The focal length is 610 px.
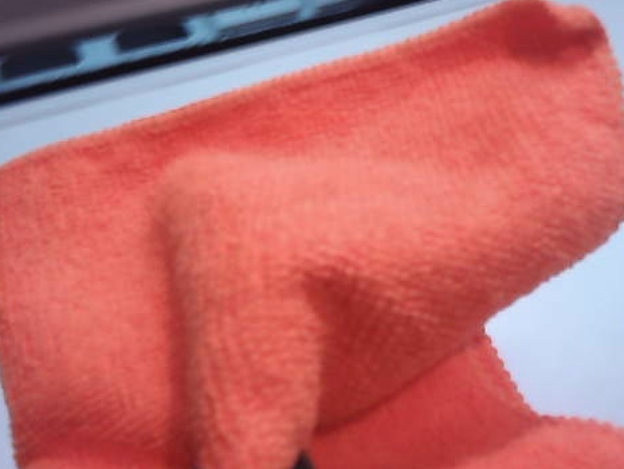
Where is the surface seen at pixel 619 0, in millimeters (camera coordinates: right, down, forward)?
(197, -150, 385)

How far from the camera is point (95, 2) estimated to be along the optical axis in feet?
1.240

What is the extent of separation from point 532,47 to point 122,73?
26.2cm

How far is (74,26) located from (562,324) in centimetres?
31.8

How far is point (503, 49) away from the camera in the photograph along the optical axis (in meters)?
0.131

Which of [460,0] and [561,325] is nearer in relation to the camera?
[561,325]

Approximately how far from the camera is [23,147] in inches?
11.72

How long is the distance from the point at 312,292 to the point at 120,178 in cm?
5.1

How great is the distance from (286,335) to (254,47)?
11.15 inches

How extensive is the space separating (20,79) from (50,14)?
2.52 inches

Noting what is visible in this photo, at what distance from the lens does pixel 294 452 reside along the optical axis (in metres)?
0.093

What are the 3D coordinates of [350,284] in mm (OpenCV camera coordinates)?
(7, 8, 104)

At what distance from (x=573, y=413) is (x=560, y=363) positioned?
1.9 centimetres

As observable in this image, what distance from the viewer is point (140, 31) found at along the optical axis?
0.363m

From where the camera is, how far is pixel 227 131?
0.416 feet

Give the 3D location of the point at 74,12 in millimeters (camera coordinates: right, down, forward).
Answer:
(-147, -137, 375)

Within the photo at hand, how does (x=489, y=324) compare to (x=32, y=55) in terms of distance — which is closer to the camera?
(x=489, y=324)

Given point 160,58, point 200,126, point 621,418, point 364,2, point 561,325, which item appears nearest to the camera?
point 200,126

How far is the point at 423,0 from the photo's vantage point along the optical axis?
38.6cm

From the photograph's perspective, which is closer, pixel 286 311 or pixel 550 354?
pixel 286 311

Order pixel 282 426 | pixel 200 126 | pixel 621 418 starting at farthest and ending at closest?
pixel 621 418 > pixel 200 126 > pixel 282 426

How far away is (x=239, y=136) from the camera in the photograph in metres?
0.127

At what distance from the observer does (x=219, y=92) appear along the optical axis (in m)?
0.326
